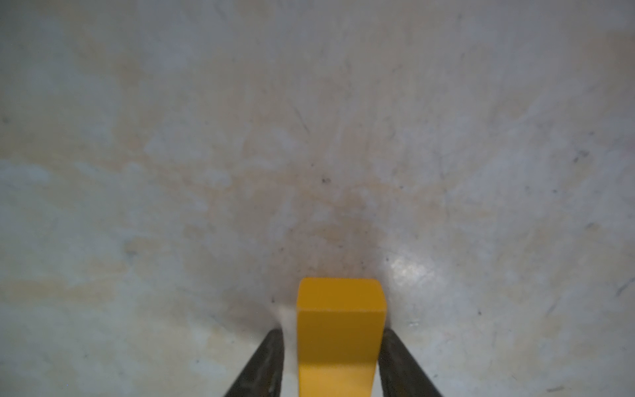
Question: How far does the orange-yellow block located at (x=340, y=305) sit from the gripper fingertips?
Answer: 0.035 m.

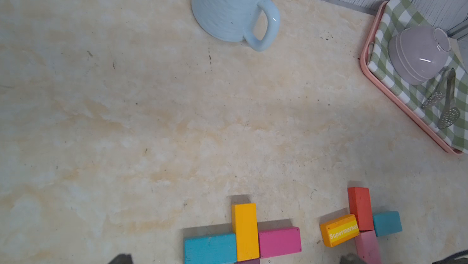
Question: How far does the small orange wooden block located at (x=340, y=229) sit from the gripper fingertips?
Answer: 0.270 m.

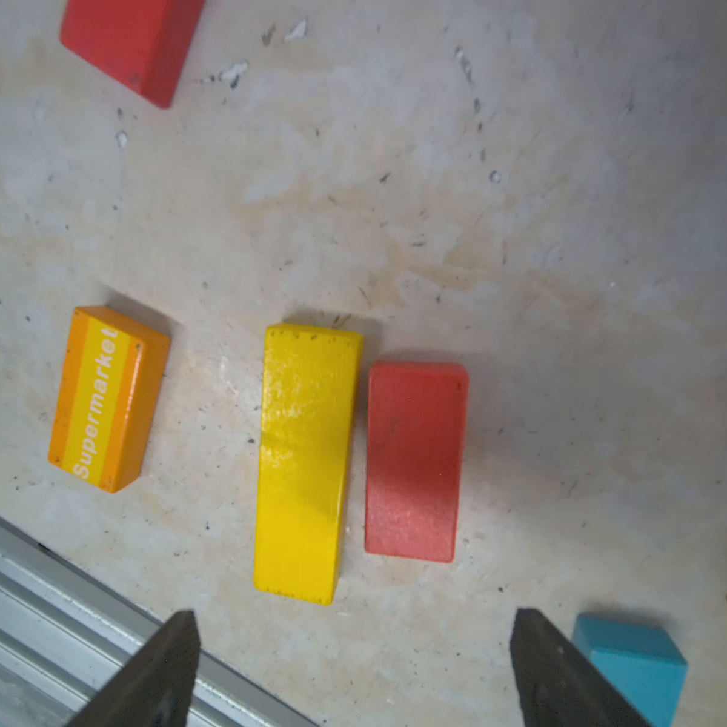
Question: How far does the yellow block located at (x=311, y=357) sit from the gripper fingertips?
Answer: 0.064 m.

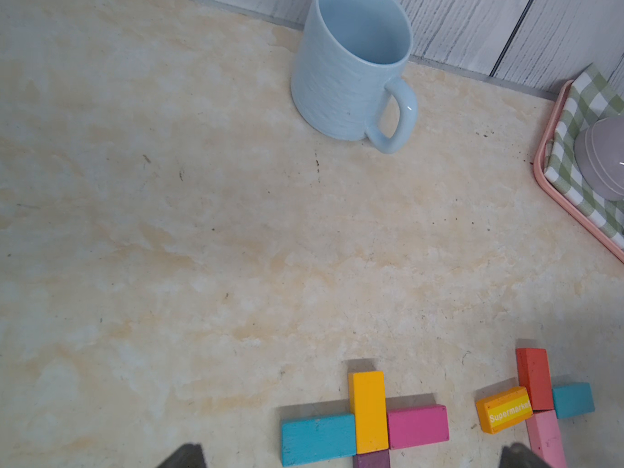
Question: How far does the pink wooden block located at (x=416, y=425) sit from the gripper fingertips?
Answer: 0.199 m.

